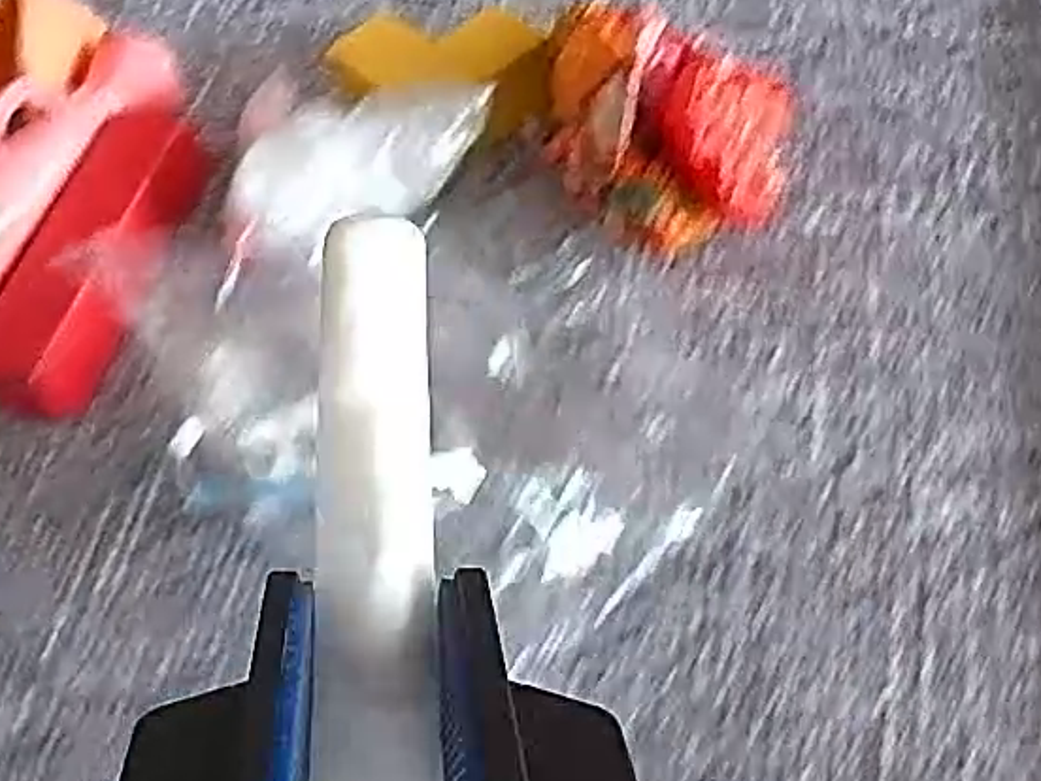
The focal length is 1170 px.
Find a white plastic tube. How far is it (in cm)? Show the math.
Position in the image: (380, 523)
Endpoints: (315, 577), (436, 577)
Size in pixels = 436 − 315 = 121 px
Physical size ≈ 1.2 cm
Distance = focal length × physical size / size in pixels = 1170 × 1.2 / 121 = 11.6 cm
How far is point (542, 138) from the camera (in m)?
0.265
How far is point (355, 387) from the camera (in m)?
0.131
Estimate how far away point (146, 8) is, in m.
0.338
